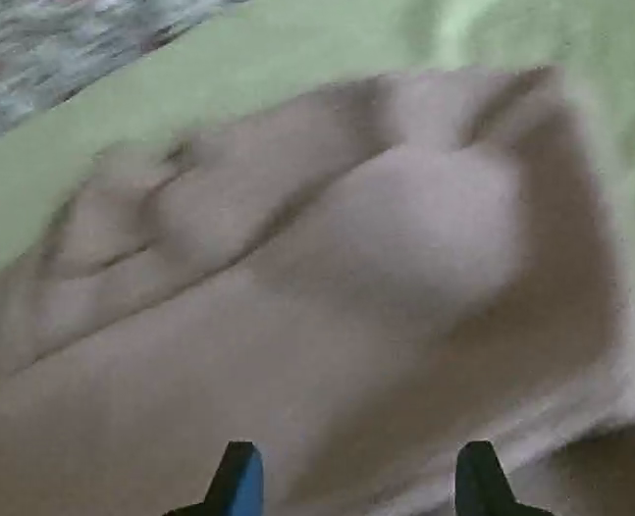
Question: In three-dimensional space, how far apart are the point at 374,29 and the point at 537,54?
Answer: 10.7 centimetres

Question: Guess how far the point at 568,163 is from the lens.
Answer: 21.7 centimetres

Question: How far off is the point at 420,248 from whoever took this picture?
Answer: 22.1 centimetres

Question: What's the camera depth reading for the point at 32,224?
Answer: 41.8 centimetres

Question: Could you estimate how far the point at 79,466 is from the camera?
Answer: 25.4 centimetres

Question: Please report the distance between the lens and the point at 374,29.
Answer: 34.2 centimetres

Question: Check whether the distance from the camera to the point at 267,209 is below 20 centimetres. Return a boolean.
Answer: false

